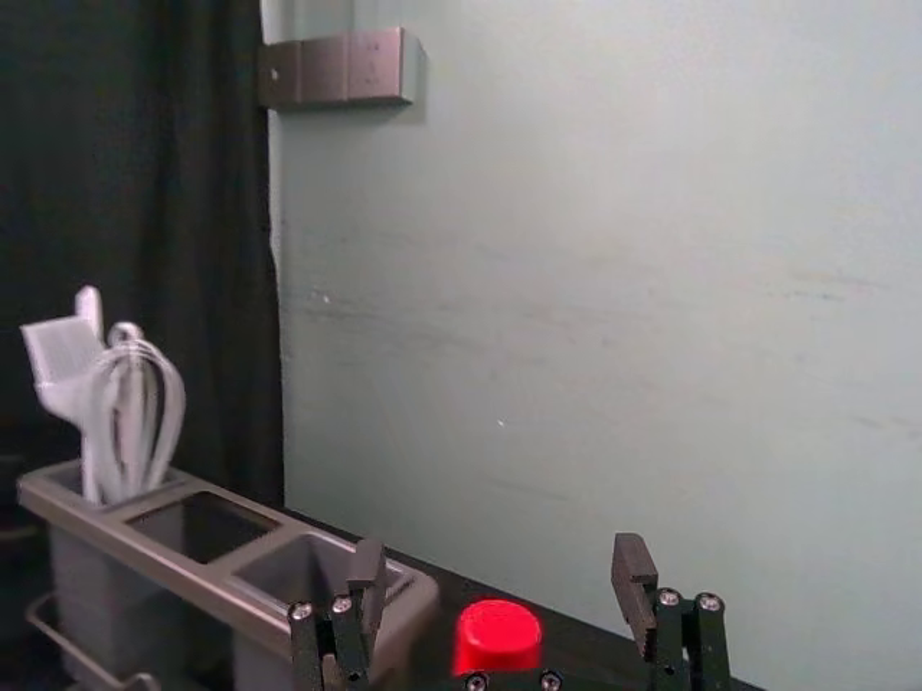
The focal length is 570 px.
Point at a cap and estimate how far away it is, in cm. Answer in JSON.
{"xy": [497, 637], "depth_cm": 19.8}
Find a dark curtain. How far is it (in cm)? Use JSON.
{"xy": [131, 189], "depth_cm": 79.7}
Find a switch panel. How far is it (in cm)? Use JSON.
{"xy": [334, 69], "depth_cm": 79.2}
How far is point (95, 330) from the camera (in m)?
0.311
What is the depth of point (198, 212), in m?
0.858
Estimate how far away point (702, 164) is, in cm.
63.7
